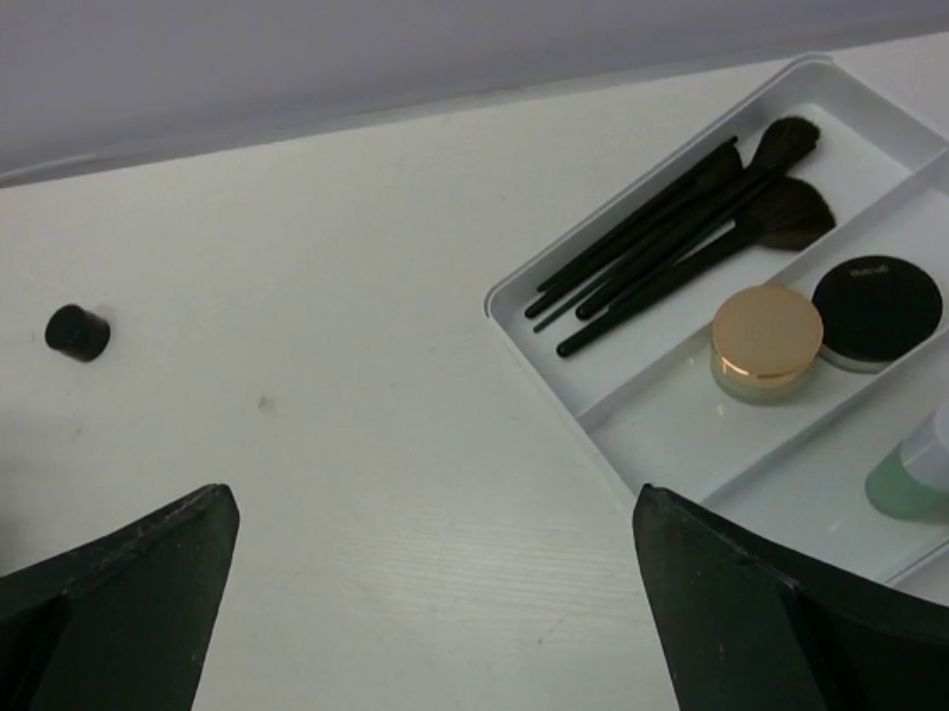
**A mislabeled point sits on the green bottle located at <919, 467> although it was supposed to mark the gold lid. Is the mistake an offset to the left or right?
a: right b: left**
a

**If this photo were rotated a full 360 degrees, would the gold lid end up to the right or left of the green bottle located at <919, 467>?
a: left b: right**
a

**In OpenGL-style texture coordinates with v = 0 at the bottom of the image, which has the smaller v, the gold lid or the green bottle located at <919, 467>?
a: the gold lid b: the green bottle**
b

